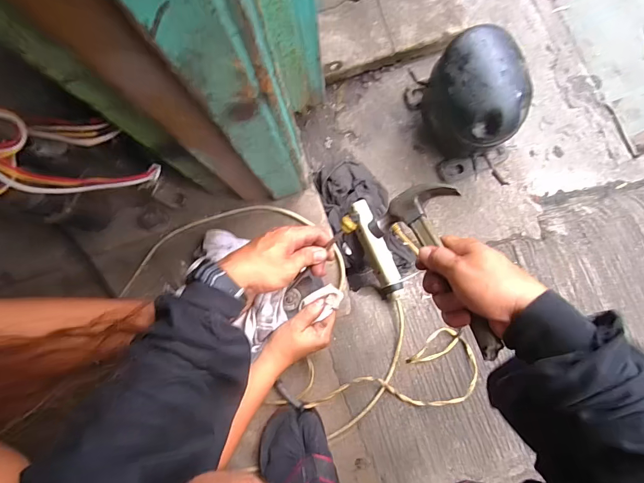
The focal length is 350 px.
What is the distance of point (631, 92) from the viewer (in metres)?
0.93

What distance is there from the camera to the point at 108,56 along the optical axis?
217 mm

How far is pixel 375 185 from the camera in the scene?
0.68 meters

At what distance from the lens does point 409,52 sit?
0.70 metres

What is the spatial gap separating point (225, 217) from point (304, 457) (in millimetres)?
388

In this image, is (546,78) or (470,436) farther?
(546,78)

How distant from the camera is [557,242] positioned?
0.70 meters

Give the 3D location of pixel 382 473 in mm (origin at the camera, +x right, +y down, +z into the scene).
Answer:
(99, 374, 545)

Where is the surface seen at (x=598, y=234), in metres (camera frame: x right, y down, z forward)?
(0.595, -0.014, 0.737)

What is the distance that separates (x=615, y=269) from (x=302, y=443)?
0.72 meters

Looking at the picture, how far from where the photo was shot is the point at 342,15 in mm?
691

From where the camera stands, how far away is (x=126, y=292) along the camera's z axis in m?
0.58

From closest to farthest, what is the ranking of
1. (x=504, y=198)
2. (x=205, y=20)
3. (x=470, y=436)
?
(x=205, y=20), (x=470, y=436), (x=504, y=198)

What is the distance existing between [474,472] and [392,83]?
73.5 cm

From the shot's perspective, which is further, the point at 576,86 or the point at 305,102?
the point at 576,86

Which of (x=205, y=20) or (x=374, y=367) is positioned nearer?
(x=205, y=20)

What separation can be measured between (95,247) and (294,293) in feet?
1.08

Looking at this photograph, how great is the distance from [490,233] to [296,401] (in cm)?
47.6

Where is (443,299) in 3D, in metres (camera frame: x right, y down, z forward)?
(0.125, 0.061, 0.354)

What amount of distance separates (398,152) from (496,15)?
0.52m

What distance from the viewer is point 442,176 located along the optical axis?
2.260ft

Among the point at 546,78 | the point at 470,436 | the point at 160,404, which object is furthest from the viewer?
the point at 546,78

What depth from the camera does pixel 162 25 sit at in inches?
7.67
